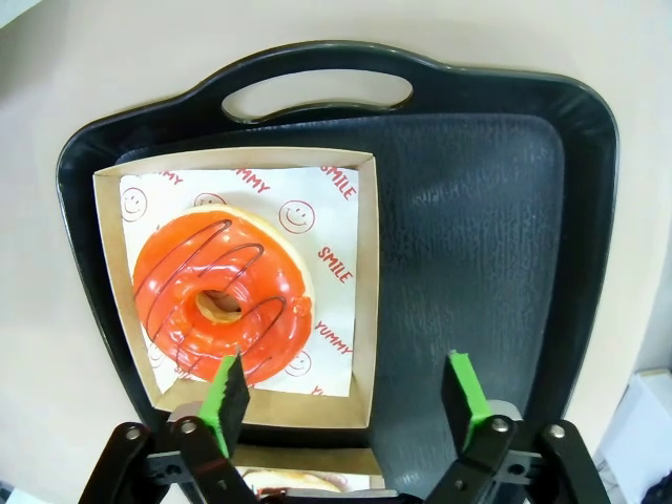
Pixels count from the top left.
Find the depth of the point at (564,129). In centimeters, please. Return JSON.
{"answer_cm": 16.0}
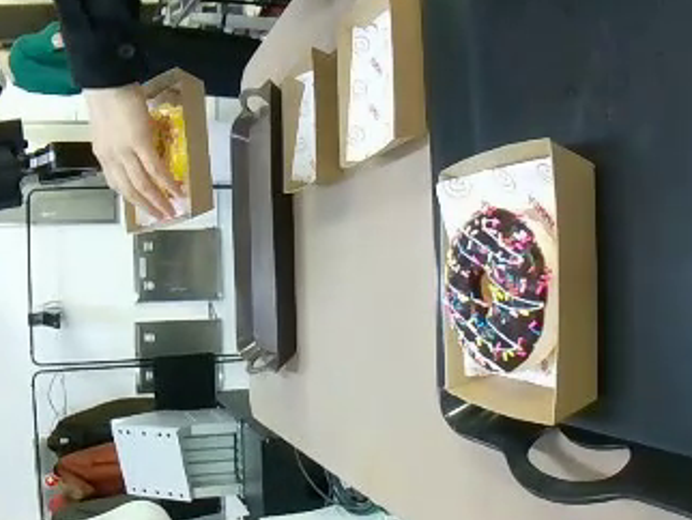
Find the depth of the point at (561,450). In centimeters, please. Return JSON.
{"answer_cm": 41.9}
